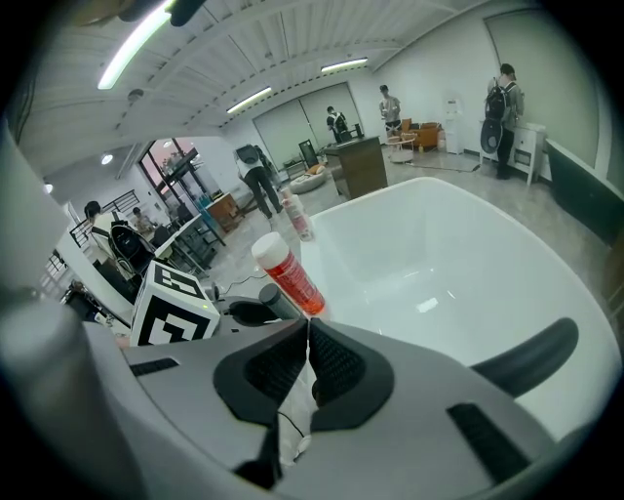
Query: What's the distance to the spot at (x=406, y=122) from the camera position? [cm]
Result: 317 cm
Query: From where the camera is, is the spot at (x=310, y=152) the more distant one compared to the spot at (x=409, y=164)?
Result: yes
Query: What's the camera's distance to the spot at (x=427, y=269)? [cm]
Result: 74 cm
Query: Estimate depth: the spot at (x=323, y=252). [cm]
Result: 57 cm
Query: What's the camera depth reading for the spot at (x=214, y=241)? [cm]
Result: 276 cm
